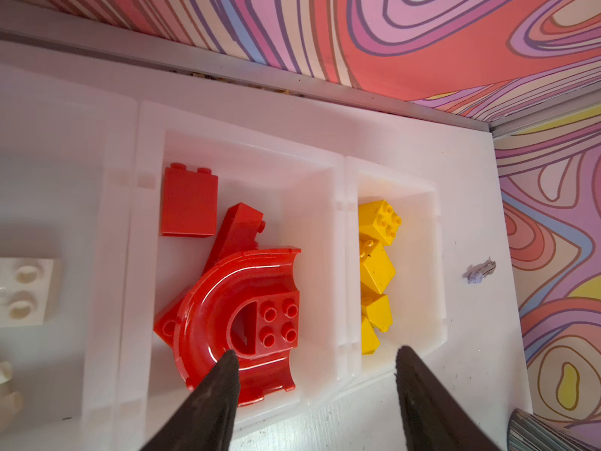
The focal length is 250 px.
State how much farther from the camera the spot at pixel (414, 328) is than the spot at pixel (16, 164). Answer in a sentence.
The depth gap between the spot at pixel (16, 164) and the farther spot at pixel (414, 328) is 9.2 centimeters.
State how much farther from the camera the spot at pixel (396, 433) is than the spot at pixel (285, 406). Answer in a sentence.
The depth gap between the spot at pixel (285, 406) and the farther spot at pixel (396, 433) is 11.3 centimeters.
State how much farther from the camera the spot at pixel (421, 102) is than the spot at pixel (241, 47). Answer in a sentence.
The depth gap between the spot at pixel (241, 47) and the farther spot at pixel (421, 102) is 15.8 centimeters.
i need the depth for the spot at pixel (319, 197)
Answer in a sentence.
The spot at pixel (319, 197) has a depth from the camera of 18.3 centimeters.
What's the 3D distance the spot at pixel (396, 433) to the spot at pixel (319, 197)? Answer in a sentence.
Taking depth into account, the spot at pixel (396, 433) and the spot at pixel (319, 197) are 28.3 centimeters apart.
